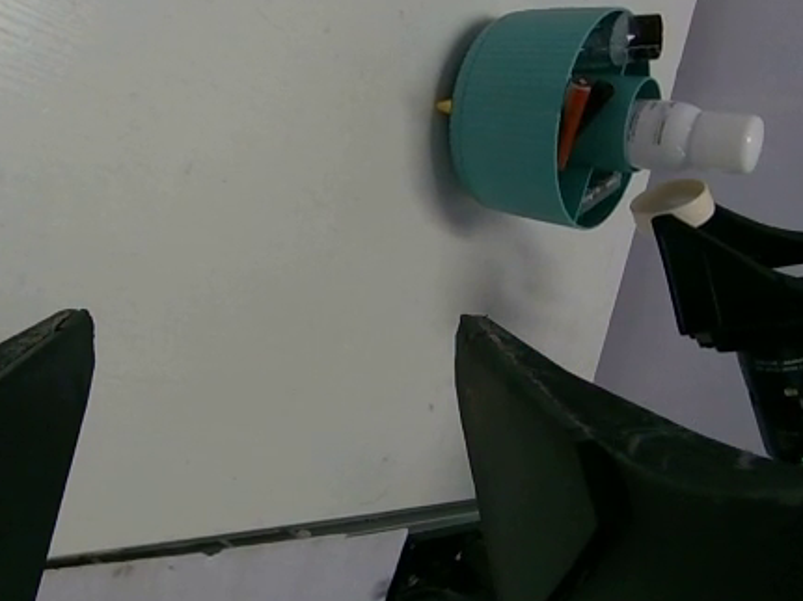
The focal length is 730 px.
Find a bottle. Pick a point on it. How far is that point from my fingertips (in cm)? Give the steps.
Where the fingertips would meet: pixel (270, 327), depth ≈ 14.9 cm
Bottle: pixel (669, 134), depth ≈ 44.2 cm
Ahead = object depth - fingertip depth = 44.2 - 14.9 = 29.3 cm
Right of the fingertips ≈ 23.2 cm
Down from the fingertips ≈ -8.4 cm
Total distance = sqrt(ahead^2 + right^2 + down^2) = sqrt(29.3^2 + 23.2^2 + (-8.4)^2) = 38.3 cm
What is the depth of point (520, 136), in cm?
45.9
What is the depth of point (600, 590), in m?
0.077
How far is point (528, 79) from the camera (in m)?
0.453
